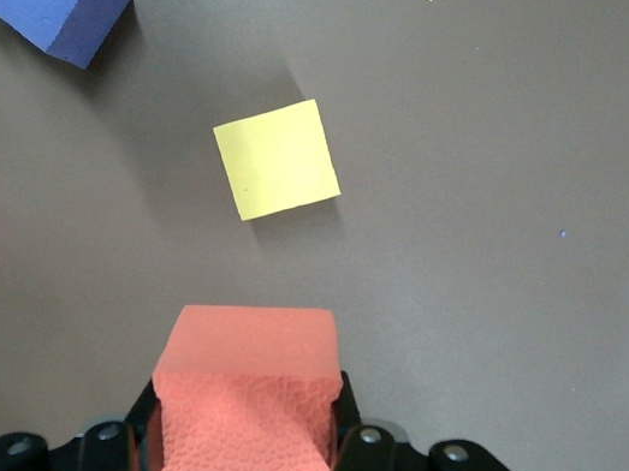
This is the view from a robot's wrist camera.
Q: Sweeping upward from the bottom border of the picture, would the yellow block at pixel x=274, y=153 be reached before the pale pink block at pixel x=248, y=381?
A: no
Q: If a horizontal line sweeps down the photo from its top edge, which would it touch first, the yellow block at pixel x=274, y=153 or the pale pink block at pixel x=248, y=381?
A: the yellow block
